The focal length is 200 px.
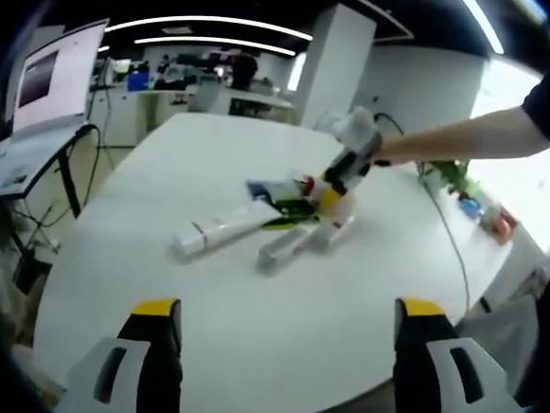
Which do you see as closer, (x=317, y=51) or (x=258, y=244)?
(x=258, y=244)

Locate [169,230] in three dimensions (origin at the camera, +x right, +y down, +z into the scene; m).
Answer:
(-0.165, 0.037, 0.285)

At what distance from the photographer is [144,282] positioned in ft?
0.662

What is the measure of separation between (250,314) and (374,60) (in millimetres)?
4315

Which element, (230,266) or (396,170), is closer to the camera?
(230,266)

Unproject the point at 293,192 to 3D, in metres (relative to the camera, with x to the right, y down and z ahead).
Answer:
(0.042, -0.031, 0.451)

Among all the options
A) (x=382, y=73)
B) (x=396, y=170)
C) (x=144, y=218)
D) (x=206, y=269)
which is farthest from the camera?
(x=382, y=73)

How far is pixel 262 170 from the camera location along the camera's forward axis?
1.717ft

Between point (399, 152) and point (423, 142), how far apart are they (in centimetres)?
5.1

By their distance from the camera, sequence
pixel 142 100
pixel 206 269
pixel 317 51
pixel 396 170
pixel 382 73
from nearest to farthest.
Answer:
pixel 206 269
pixel 396 170
pixel 142 100
pixel 317 51
pixel 382 73

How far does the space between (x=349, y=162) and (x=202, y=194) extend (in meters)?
0.295

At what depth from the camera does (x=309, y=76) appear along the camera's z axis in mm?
2499

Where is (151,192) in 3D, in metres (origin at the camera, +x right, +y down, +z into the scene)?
(-0.246, -0.028, 0.348)

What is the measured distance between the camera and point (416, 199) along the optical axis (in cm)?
65.9

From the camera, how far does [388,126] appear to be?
2.676 metres

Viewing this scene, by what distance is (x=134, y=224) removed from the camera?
272 mm

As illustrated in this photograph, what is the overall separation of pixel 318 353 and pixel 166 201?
1.135 ft

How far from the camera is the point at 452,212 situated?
2.276 ft

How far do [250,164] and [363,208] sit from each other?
12.60 inches

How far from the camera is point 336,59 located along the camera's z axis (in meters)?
2.238

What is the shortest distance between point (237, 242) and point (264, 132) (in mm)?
675

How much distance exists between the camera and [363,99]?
123.26 inches

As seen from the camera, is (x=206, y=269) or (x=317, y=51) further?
(x=317, y=51)
